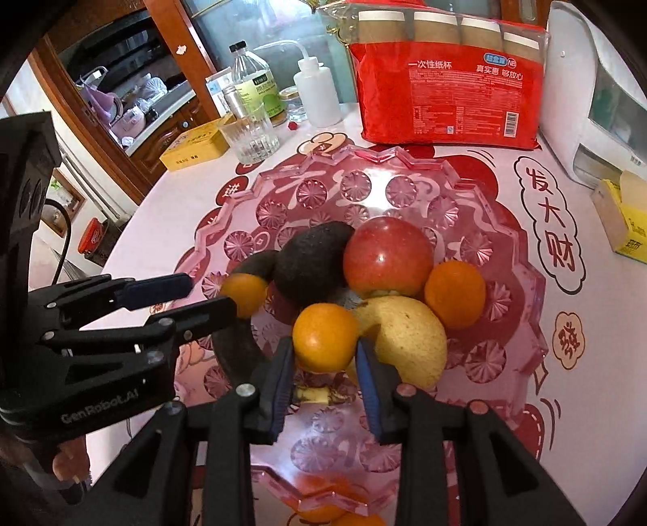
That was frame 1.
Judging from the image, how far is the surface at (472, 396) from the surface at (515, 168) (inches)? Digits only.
12.2

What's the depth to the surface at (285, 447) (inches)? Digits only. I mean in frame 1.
4.9

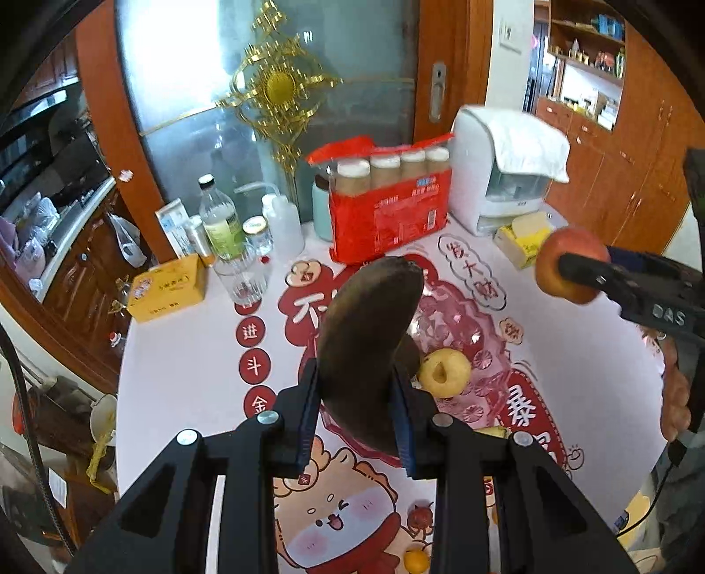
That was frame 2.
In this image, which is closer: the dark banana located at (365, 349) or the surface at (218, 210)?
dark banana located at (365, 349)

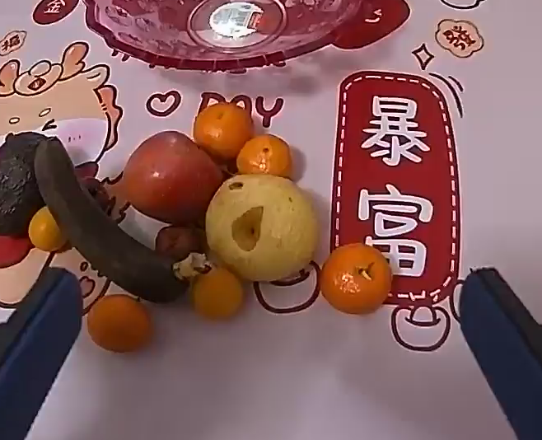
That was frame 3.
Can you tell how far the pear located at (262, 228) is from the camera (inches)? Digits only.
11.7

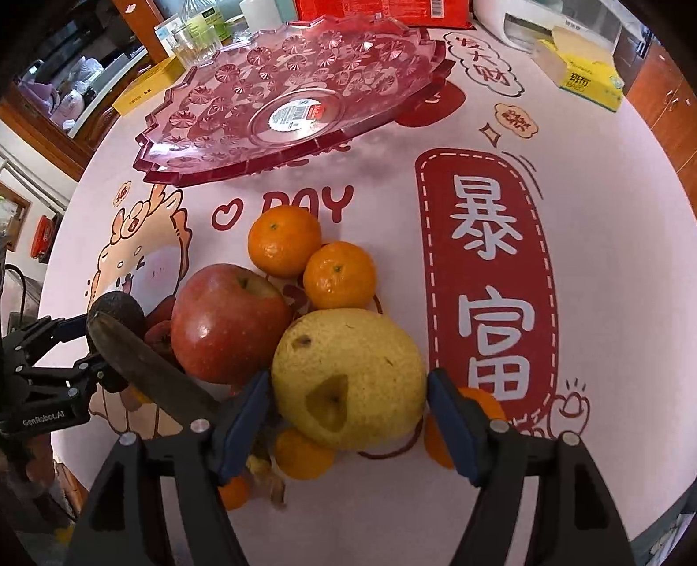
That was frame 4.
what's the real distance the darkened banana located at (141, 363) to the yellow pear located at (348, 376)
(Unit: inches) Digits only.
5.0

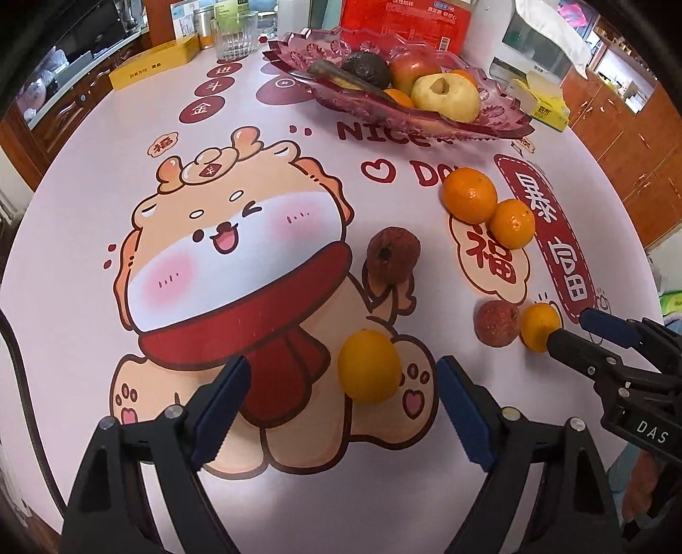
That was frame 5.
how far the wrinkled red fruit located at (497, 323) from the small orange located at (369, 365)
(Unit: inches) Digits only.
3.3

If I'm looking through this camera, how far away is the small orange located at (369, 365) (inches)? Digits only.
4.5

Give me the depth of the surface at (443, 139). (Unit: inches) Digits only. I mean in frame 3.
15.2

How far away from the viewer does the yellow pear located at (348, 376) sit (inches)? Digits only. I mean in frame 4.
3.7

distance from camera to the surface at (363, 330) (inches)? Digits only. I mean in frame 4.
4.1

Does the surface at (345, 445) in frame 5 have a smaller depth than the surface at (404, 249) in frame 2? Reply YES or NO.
YES.

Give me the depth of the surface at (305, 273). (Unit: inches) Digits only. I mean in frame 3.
13.3

